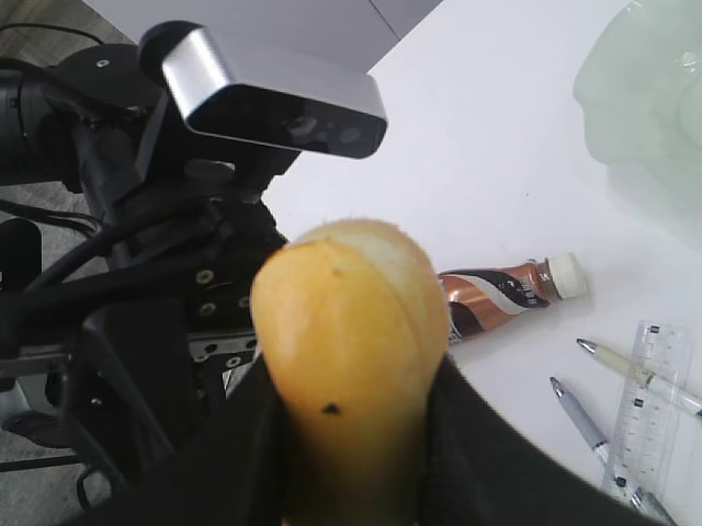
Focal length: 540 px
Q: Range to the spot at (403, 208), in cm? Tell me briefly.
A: Looks like 57.8 cm.
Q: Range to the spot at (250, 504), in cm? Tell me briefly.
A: Looks like 6.5 cm.
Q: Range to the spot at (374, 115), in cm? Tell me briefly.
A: Looks like 15.5 cm.
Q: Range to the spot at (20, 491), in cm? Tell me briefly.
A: Looks like 227.8 cm.
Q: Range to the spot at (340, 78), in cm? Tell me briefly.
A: Looks like 15.4 cm.
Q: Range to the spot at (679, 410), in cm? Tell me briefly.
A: Looks like 34.1 cm.
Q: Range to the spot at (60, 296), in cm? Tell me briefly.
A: 15.6 cm, roughly.
